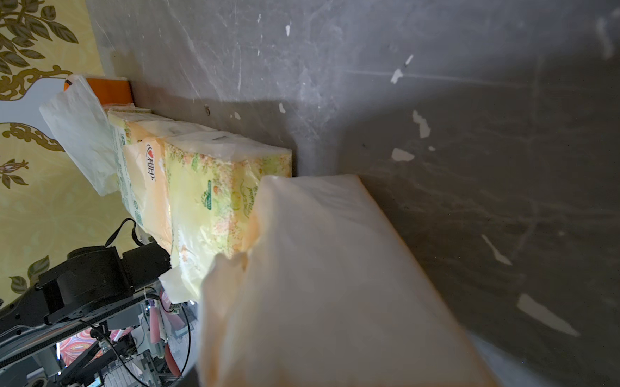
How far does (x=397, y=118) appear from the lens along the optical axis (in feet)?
0.335

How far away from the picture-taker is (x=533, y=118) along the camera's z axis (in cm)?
7.3

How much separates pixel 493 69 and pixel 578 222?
2.01 inches

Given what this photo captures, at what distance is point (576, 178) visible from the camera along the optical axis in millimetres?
70

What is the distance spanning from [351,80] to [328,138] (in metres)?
0.029

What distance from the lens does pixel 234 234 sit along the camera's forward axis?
12.9 cm

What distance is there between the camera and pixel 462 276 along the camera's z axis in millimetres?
98

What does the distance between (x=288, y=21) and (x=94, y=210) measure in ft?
2.309

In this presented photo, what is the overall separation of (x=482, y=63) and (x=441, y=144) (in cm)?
2.7

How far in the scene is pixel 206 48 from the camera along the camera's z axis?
0.645 ft

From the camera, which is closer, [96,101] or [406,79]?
[406,79]

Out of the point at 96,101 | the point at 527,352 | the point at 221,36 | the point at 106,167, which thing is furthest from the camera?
the point at 106,167

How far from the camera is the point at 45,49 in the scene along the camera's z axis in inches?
18.43

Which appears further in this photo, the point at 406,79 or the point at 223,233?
the point at 223,233

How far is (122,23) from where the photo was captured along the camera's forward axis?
33.7cm

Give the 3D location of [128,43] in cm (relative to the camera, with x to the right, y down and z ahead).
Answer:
(-25.7, -19.8, 34.0)

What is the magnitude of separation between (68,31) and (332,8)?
25.98 inches

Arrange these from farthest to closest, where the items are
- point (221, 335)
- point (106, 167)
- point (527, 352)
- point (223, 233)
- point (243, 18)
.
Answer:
point (106, 167) → point (243, 18) → point (223, 233) → point (527, 352) → point (221, 335)

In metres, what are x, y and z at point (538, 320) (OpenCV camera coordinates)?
(0.081, 0.042, 0.083)

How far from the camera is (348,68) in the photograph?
4.44 inches

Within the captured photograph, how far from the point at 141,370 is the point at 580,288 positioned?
1205 millimetres

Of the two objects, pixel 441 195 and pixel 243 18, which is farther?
pixel 243 18

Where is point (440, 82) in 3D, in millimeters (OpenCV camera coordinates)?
(48, -38, 89)
